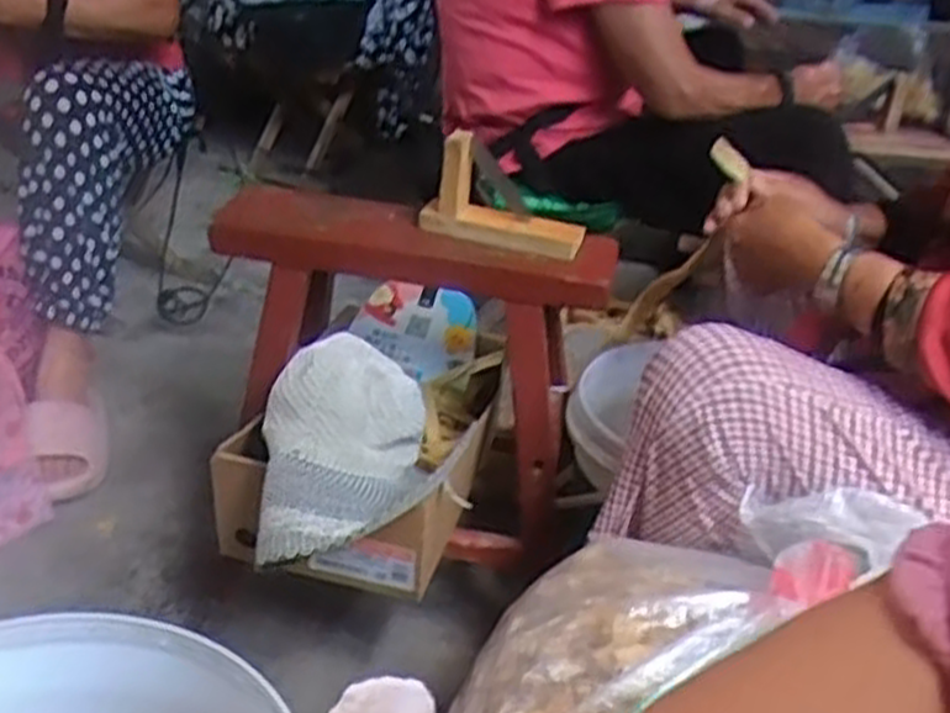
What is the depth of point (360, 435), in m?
0.809
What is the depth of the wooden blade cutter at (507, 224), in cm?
94.2
